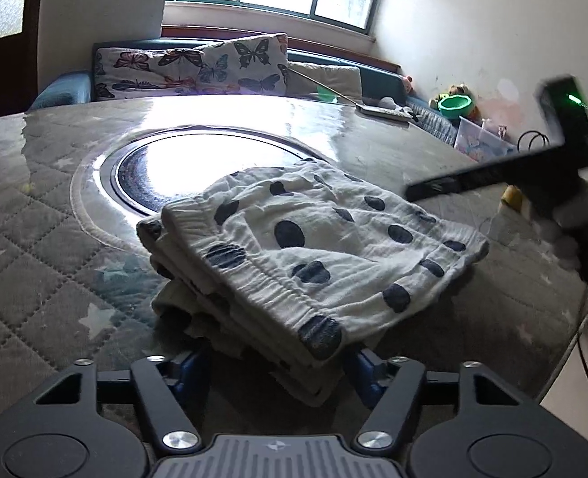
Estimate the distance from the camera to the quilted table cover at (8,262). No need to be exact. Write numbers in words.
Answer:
One hundred seventy-eight millimetres
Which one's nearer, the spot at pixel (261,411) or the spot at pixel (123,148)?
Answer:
The spot at pixel (261,411)
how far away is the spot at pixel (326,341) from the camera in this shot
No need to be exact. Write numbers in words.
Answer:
One hundred twenty-six millimetres
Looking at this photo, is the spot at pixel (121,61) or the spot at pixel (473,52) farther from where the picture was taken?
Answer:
The spot at pixel (473,52)
